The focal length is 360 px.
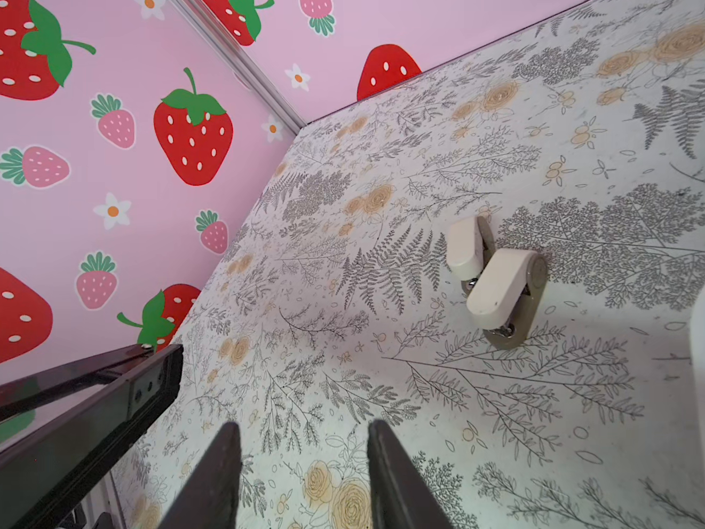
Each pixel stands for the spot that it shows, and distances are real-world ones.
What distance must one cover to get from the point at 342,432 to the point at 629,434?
189mm

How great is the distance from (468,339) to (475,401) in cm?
4.4

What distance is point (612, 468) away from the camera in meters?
0.209

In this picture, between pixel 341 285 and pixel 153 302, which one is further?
pixel 153 302

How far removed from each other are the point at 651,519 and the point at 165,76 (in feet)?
2.754

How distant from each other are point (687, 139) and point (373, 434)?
31.1cm

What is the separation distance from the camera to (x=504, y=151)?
373 mm

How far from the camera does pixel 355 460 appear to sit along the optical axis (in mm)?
295

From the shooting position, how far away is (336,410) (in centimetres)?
33.0

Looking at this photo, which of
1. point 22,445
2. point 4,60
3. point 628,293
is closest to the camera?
point 22,445

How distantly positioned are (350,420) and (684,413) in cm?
20.6

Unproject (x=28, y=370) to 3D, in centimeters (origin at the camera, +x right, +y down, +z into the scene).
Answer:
(-54.4, 16.8, 54.5)

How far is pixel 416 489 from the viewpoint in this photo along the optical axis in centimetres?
7.5

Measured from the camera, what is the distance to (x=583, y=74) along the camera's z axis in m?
0.363

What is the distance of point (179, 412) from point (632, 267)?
0.519 meters

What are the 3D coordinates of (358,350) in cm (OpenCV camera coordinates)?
(0.3, 7.5, 35.2)

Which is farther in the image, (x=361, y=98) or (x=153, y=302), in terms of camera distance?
(x=361, y=98)

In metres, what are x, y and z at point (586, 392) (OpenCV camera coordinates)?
(0.131, 0.067, 0.232)

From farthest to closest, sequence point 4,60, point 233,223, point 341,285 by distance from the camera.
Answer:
point 233,223 > point 4,60 > point 341,285

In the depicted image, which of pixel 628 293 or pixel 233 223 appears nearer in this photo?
pixel 628 293

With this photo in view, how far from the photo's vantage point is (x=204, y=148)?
727mm

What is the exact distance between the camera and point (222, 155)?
2.474 ft

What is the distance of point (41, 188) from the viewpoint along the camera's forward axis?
0.537m
